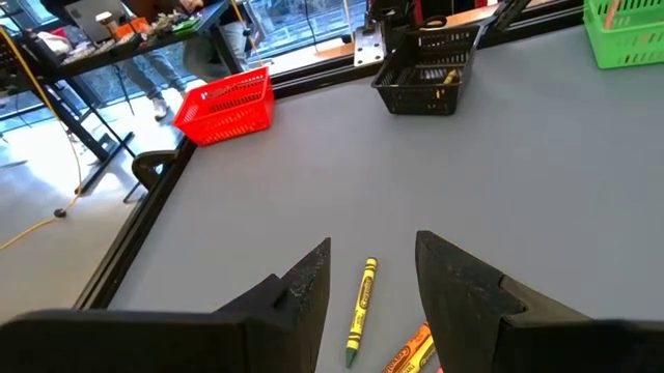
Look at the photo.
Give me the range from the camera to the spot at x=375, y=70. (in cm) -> 55.8 centimetres
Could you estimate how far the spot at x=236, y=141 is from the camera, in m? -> 0.531 metres
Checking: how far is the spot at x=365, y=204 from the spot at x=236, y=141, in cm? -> 27.5 centimetres
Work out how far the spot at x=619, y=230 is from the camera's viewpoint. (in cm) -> 25.9 centimetres
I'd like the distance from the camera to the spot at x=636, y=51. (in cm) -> 37.5 centimetres
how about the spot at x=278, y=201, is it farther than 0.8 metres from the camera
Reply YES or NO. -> NO
